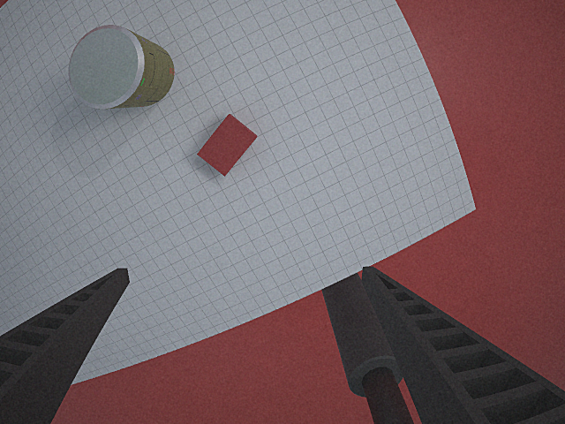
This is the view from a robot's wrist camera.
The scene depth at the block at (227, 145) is 14 inches.
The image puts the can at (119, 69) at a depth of 10 inches.
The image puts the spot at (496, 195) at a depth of 52 inches.
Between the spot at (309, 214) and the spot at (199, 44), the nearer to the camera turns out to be the spot at (199, 44).
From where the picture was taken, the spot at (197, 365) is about 60 inches away.
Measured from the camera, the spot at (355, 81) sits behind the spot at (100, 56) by 5 inches.
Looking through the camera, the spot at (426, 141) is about 15 inches away.
